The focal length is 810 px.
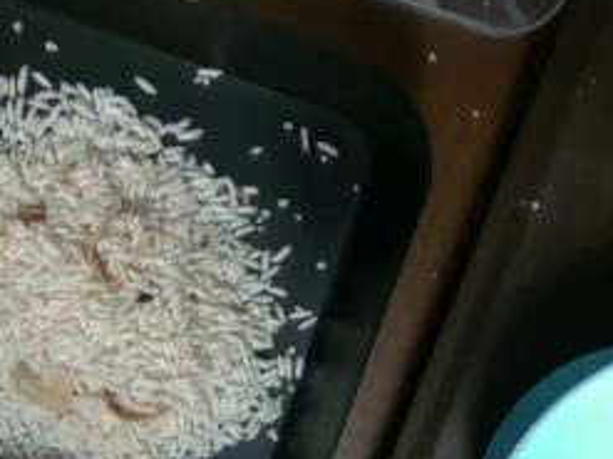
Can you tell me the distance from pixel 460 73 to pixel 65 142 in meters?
0.110

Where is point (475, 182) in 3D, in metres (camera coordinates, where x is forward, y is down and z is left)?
(0.230, -0.013, -0.049)

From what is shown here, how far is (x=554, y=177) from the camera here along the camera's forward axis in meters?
0.230

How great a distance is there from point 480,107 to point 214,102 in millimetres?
74

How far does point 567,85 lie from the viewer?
22.8 centimetres

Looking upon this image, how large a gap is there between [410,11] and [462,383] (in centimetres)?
10.7

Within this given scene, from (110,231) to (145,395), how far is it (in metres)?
0.046

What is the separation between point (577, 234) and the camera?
0.757 ft

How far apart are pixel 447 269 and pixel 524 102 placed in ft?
0.171

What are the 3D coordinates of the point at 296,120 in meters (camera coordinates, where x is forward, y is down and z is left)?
(0.227, -0.030, 0.002)

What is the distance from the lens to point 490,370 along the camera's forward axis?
0.763 ft

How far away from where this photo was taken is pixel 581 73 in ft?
0.747

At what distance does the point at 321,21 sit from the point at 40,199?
90 millimetres

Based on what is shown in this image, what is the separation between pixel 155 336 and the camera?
0.220 metres

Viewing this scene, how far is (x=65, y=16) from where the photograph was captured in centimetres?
22.2

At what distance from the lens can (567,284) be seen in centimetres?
23.2

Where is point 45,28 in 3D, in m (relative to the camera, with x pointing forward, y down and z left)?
(0.223, -0.054, 0.069)

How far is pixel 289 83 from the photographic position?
0.225 meters
